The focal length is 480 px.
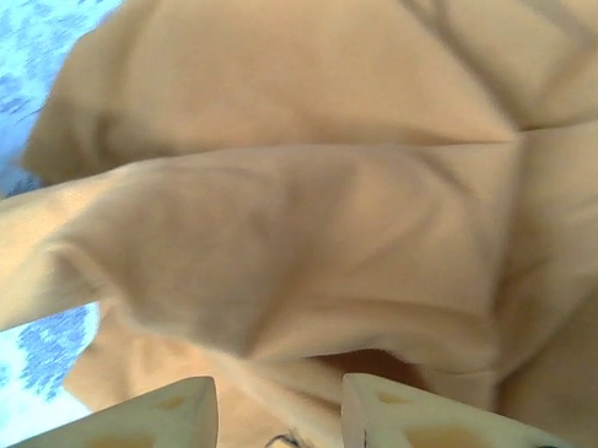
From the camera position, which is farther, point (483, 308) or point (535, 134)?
point (535, 134)

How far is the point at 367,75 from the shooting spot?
0.714 ft

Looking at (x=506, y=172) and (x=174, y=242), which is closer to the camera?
(x=174, y=242)

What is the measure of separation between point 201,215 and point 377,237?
0.053 meters

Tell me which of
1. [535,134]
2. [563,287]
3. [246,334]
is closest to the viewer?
[246,334]

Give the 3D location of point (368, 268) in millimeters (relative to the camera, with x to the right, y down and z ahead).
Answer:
(19, 12, 135)

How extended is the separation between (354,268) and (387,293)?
1.3 centimetres

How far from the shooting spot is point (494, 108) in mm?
188

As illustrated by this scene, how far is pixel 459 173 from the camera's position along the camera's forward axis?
0.150 m

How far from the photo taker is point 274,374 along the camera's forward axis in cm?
14.6

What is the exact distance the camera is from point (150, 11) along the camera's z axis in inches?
9.87

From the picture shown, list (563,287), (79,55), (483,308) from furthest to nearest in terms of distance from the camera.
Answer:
1. (79,55)
2. (563,287)
3. (483,308)

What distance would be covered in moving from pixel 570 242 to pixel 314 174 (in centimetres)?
10.8

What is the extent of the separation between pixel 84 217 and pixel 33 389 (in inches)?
9.77

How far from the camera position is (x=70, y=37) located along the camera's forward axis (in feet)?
1.273

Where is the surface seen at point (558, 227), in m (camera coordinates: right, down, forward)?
(0.095, 0.001, 0.180)

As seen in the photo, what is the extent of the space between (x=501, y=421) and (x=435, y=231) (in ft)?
0.242

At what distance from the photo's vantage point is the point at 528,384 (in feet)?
0.569

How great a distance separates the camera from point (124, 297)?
9.2cm

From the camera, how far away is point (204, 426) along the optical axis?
8.0 cm

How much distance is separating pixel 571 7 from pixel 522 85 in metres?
0.056

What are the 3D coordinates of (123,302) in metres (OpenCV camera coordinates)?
(-0.034, 0.015, 0.092)

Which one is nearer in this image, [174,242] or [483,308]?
[174,242]
